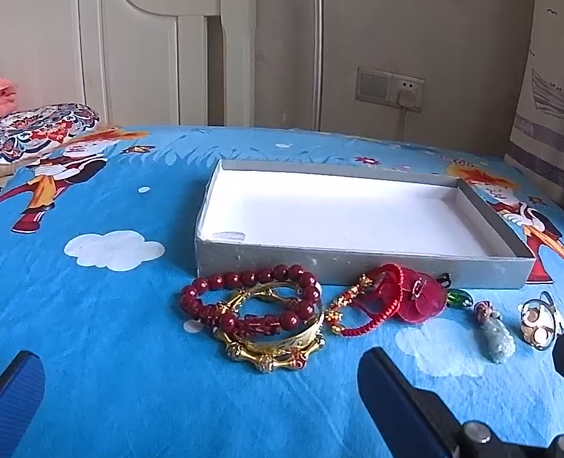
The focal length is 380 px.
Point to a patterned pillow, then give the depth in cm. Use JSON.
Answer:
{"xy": [25, 136], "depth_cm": 64.2}

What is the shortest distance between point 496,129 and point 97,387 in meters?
1.045

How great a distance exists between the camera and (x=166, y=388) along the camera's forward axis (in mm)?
186

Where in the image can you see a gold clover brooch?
(539, 326)

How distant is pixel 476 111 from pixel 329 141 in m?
0.545

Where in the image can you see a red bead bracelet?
(250, 302)

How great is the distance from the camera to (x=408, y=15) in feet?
2.633

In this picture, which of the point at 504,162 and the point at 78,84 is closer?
the point at 504,162

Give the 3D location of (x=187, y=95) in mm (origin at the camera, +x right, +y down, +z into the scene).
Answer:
(-239, -361, 951)

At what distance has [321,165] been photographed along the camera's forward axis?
0.412 m

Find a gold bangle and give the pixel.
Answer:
[274, 351]

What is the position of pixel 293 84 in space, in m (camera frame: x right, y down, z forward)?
(0.042, -0.372, 0.938)

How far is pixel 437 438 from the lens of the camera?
70mm

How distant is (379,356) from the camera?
4.18 inches

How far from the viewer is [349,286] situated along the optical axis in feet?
0.919

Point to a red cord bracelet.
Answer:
(373,305)

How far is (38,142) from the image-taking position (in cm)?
63.6

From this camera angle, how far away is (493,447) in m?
0.064

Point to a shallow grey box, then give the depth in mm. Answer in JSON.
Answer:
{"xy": [363, 266], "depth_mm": 271}

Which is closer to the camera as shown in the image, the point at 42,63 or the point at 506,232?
the point at 506,232

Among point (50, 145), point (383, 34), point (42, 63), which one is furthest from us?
point (42, 63)

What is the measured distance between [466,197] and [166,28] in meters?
0.838

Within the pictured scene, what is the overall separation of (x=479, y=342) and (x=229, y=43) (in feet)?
2.792
